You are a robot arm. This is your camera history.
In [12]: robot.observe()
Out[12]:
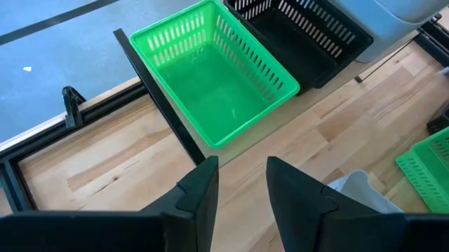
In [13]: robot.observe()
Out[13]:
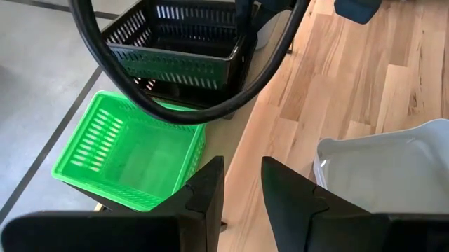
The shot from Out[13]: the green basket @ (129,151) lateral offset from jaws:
left: 14.5 centimeters
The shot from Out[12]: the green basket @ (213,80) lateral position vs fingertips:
left: 2.8 centimeters
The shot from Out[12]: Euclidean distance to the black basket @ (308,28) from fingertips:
29.4 centimeters
